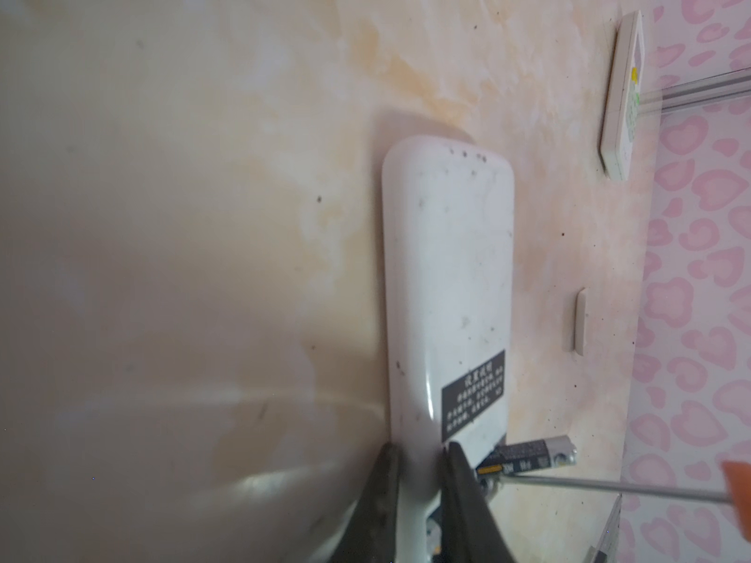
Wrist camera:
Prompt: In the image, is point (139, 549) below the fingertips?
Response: yes

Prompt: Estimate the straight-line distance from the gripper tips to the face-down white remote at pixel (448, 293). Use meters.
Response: around 0.049m

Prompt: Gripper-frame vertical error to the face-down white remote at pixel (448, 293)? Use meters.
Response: up 0.045m

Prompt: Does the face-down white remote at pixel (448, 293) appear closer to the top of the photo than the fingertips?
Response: yes

